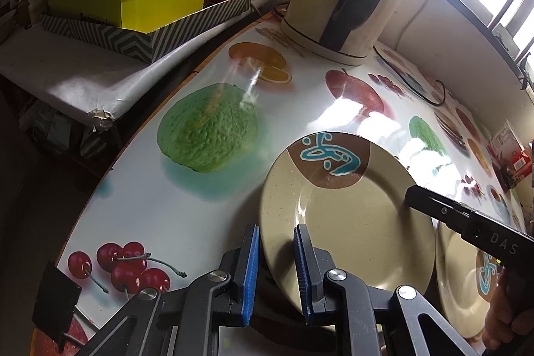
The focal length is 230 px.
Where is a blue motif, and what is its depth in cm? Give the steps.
Position in the image: (326, 152)
Endpoints: (315, 145), (349, 173)
Size in the image = √((349 - 315)² + (173 - 145)²) = 44 px
Physical size ≈ 3.3 cm
Depth = focal length × physical size / size in the image = 230 × 3.3 / 44 = 17.2 cm
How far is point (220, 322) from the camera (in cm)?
6.3
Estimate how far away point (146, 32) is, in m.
0.20
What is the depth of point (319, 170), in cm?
15.6
